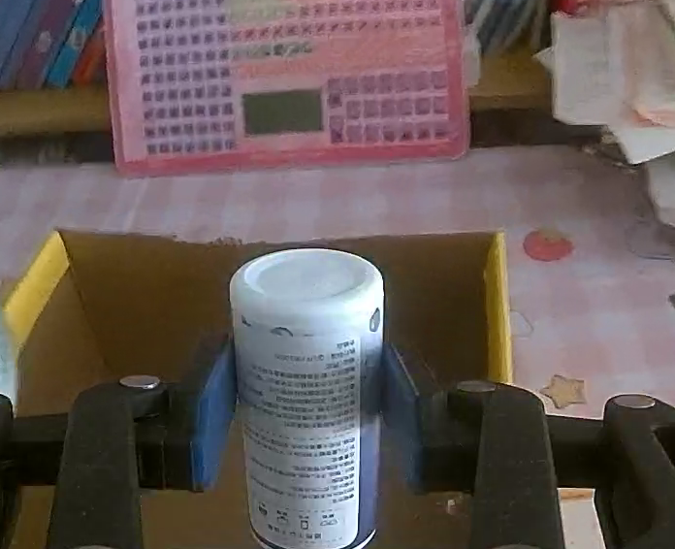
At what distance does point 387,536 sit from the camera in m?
0.354

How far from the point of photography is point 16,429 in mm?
91

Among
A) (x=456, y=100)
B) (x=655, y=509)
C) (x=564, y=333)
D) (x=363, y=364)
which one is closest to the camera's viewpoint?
(x=655, y=509)

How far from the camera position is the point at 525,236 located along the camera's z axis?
1.756ft

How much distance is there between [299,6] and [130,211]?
23.1 centimetres

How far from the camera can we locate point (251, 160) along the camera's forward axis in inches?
25.05

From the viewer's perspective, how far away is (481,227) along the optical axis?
54.9cm

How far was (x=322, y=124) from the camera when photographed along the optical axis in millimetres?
623

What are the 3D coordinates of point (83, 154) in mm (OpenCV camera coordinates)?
(-263, -121, 714)

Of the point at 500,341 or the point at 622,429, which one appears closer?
the point at 622,429

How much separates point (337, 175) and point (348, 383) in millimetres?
511

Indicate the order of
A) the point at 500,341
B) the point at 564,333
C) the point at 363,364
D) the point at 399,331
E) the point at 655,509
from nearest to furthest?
the point at 655,509 < the point at 363,364 < the point at 500,341 < the point at 399,331 < the point at 564,333

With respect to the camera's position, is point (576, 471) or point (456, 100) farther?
point (456, 100)

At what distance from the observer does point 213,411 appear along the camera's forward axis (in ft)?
0.359

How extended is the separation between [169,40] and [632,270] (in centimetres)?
43.5

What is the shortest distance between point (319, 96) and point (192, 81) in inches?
4.54

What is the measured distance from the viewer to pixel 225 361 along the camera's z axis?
12.5cm

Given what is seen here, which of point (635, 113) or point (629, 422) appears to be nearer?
point (629, 422)

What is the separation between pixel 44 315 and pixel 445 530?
9.31 inches

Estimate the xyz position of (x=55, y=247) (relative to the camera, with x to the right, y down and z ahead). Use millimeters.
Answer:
(-155, -12, 379)

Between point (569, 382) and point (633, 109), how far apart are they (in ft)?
0.668

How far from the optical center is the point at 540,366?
1.435ft

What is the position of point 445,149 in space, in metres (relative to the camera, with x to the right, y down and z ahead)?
(0.094, -0.107, 0.620)
